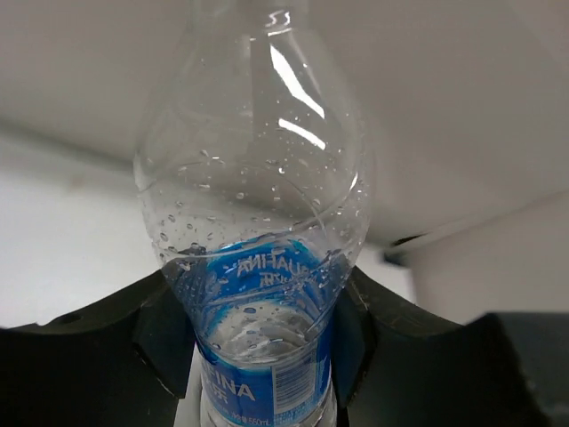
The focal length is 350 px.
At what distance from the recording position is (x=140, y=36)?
0.384 metres

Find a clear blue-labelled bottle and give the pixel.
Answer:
[258,205]

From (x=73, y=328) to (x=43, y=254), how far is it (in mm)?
490

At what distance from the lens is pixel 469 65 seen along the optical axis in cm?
42.9

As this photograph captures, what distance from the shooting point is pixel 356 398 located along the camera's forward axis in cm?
9.2

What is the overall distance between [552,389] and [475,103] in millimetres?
557

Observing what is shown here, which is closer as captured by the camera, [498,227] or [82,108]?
[82,108]

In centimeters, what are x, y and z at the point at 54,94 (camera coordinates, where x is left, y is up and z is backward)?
(29.7, 16.3, -46.0)

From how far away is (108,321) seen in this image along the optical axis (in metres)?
0.072

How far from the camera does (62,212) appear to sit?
0.499 meters

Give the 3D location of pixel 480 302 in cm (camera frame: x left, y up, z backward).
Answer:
(-49.9, -21.1, -85.2)

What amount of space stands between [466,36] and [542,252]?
0.601 metres

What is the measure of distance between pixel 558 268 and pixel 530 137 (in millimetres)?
348

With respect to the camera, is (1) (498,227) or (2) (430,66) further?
(1) (498,227)

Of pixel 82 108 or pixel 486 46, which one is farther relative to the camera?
pixel 82 108

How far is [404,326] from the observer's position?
2.64 inches

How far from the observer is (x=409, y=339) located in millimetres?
53

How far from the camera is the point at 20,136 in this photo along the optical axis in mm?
503
